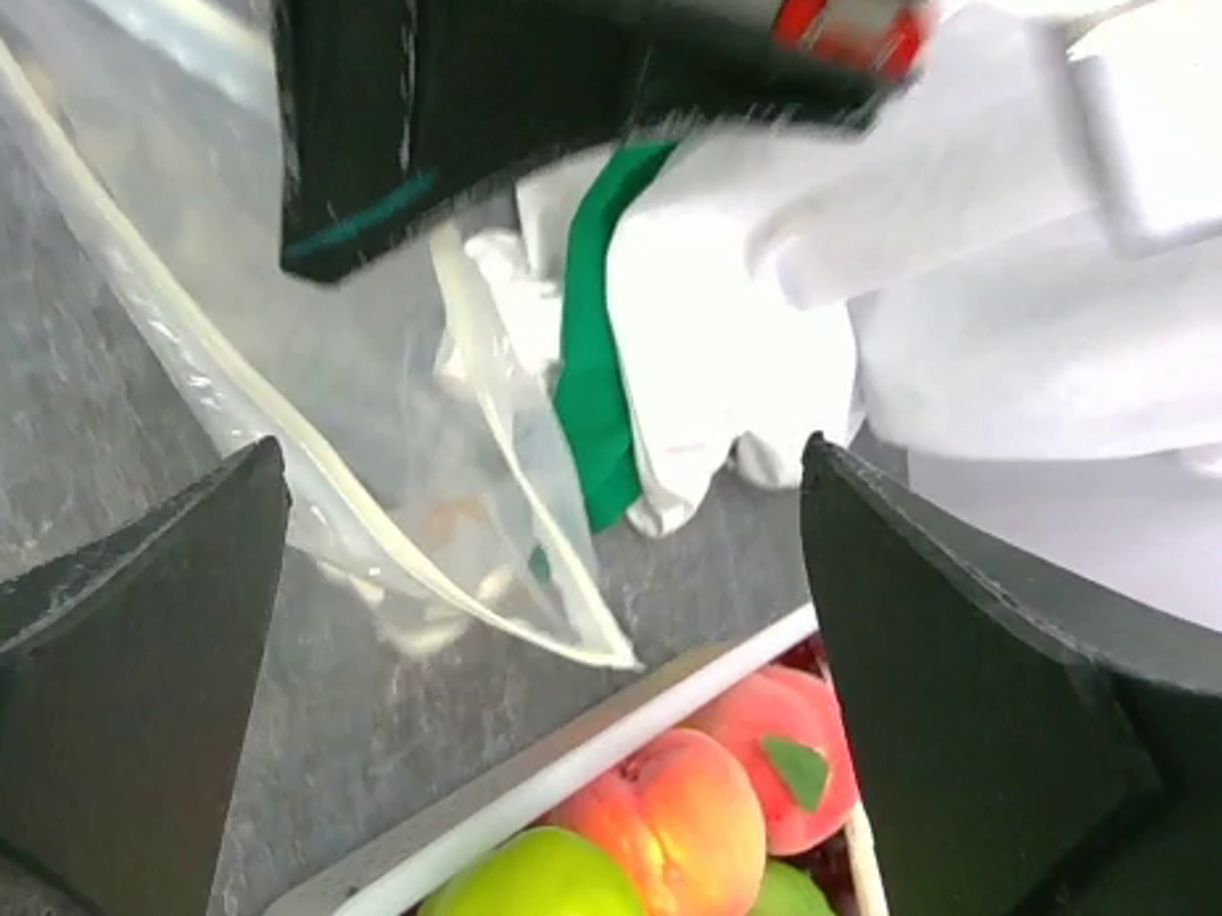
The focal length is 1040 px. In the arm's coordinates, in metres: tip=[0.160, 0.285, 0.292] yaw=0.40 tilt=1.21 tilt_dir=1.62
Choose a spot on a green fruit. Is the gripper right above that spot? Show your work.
Green fruit: at (545, 898)
Where the gripper would land: (4, 519)
Gap right in the picture ≈ 0.121 m
Gap up in the picture ≈ -0.114 m
Picture right, in the arm's axes = (cos(yaw), sin(yaw)) = (cos(0.40), sin(0.40)) = (0.921, 0.389)
Picture up, in the arm's axes = (-sin(yaw), cos(yaw)) = (-0.389, 0.921)
Move = gap right * picture right + gap up * picture up = 0.121 * (0.921, 0.389) + (-0.114) * (-0.389, 0.921) = (0.156, -0.058) m
Goal = tip + move = (0.160, 0.285) + (0.156, -0.058) = (0.316, 0.227) m
Length of the move = sqrt(0.156^2 + (-0.058)^2) = 0.166 m
Lined up (within 0.02 m)? 0.166 >= 0.02, so no
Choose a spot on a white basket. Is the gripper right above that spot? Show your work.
White basket: at (405, 867)
Where the gripper would land: (4, 519)
Gap right in the picture ≈ 0.100 m
Gap up in the picture ≈ -0.110 m
Picture right, in the arm's axes = (cos(yaw), sin(yaw)) = (cos(0.40), sin(0.40)) = (0.921, 0.389)
Picture up, in the arm's axes = (-sin(yaw), cos(yaw)) = (-0.389, 0.921)
Move = gap right * picture right + gap up * picture up = 0.100 * (0.921, 0.389) + (-0.110) * (-0.389, 0.921) = (0.135, -0.062) m
Goal = tip + move = (0.160, 0.285) + (0.135, -0.062) = (0.295, 0.223) m
Length of the move = sqrt(0.135^2 + (-0.062)^2) = 0.149 m
Lined up (within 0.02 m)? 0.149 >= 0.02, so no
